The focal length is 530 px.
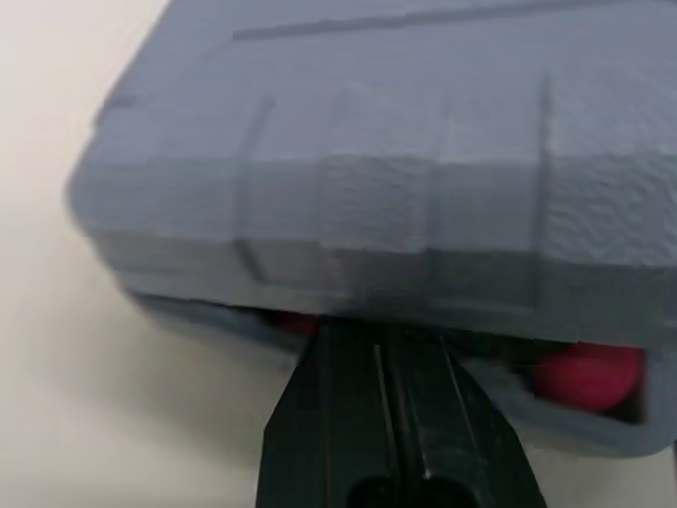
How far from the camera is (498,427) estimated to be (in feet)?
0.205

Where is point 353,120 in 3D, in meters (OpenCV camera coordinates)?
(0.002, -0.016, 0.063)

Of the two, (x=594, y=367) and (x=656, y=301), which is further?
(x=594, y=367)

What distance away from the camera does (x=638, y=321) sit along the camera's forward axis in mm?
63

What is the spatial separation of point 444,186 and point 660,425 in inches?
2.54

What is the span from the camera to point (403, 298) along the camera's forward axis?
0.225 ft

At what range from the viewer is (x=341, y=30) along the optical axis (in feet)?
0.256

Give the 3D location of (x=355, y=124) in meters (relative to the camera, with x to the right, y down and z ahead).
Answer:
(0.002, -0.015, 0.063)

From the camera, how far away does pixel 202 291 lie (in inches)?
3.22

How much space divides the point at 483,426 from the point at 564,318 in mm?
16

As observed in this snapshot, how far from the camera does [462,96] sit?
0.206ft

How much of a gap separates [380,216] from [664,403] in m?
0.066

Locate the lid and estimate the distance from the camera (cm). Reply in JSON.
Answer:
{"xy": [427, 138], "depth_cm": 5.9}

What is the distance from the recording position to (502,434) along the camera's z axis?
0.062 meters

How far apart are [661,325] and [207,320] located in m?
0.070

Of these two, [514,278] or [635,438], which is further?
[635,438]

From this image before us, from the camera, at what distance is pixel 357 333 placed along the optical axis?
7.2cm
